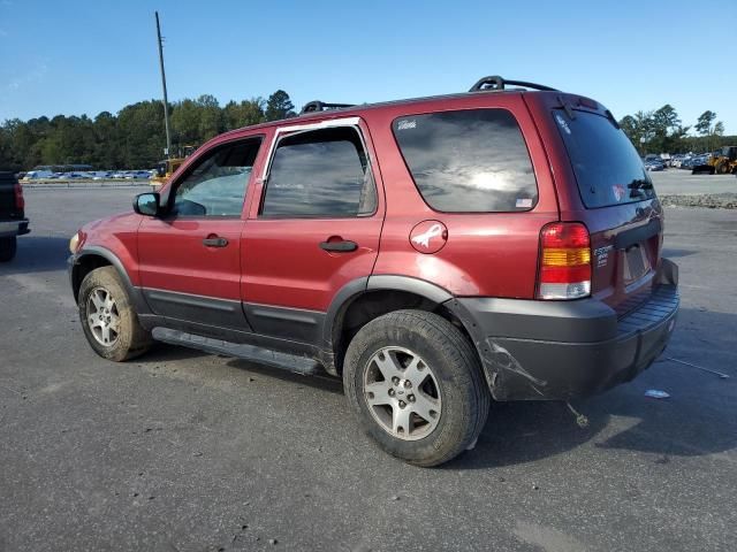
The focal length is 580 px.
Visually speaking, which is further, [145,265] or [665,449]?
[145,265]

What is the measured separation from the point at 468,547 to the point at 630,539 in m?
0.68

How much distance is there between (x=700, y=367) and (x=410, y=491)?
2849 millimetres

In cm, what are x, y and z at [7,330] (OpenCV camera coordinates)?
(-361, 55, 579)

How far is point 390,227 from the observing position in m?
3.03

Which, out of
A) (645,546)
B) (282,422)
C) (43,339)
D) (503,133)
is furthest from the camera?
(43,339)

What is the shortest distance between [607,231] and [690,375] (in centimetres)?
214

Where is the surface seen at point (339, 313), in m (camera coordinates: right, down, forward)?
(-0.17, 0.21, 3.27)

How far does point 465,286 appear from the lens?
279cm

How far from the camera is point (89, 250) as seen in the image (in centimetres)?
470

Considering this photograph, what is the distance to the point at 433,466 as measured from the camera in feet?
9.89

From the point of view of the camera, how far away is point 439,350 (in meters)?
2.86

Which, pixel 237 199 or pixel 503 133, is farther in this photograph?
pixel 237 199

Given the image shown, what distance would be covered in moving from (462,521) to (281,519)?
31.7 inches

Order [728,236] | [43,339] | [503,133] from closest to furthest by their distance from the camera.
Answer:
[503,133]
[43,339]
[728,236]

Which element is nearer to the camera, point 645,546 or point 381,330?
point 645,546

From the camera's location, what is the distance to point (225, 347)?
3.95 metres

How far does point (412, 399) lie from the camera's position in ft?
9.96

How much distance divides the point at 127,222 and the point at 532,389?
330 cm

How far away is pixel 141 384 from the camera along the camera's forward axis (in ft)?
13.9

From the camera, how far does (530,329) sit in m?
2.65

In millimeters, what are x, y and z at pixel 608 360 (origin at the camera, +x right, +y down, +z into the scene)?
(1099, 387, 2652)

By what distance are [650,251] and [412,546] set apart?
2205mm
